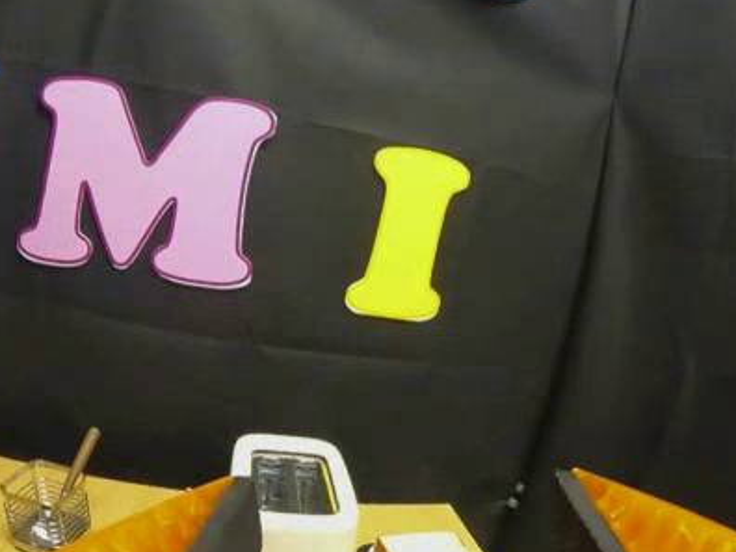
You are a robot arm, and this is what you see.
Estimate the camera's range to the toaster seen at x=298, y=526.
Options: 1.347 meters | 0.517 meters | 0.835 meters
0.517 meters

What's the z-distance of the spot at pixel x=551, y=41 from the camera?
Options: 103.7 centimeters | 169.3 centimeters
103.7 centimeters

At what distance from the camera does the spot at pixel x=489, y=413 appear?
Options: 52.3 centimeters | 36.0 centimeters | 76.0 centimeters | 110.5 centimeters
110.5 centimeters

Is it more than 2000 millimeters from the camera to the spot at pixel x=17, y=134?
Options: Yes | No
No

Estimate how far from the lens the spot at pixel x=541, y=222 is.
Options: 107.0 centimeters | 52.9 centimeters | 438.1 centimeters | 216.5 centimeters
107.0 centimeters

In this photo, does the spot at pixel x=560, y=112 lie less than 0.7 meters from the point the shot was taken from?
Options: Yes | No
No

